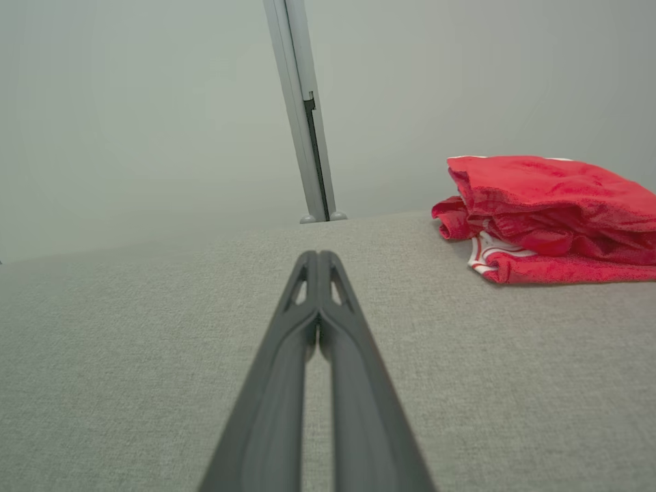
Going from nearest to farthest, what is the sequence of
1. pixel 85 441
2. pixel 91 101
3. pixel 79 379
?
pixel 85 441, pixel 79 379, pixel 91 101

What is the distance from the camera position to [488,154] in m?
0.65

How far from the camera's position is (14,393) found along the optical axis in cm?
25.5

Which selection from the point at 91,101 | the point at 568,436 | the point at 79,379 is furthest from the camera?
the point at 91,101

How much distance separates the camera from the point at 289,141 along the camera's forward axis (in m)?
0.67

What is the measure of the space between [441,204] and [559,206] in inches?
5.55

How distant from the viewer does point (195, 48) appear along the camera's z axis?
0.60 meters

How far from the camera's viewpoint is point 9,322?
0.35 meters

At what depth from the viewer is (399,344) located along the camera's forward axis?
0.791 feet

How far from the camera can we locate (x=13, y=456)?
0.21 meters

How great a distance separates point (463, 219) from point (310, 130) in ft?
1.39

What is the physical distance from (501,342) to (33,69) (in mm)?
930

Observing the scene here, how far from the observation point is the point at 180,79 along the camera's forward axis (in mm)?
628

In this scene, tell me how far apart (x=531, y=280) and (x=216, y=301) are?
27.5cm

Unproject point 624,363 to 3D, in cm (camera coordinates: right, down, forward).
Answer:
(18.5, 7.3, 20.5)

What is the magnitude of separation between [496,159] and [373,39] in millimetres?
354

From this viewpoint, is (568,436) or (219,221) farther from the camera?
(219,221)

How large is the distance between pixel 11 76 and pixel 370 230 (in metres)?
0.82

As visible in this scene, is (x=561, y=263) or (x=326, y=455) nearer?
(x=326, y=455)

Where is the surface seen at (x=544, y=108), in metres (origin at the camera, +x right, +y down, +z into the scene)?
(0.390, -0.249, 0.597)

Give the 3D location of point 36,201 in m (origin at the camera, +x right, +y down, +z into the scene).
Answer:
(-0.734, -0.111, 0.806)

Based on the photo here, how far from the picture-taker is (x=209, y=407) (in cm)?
22.0
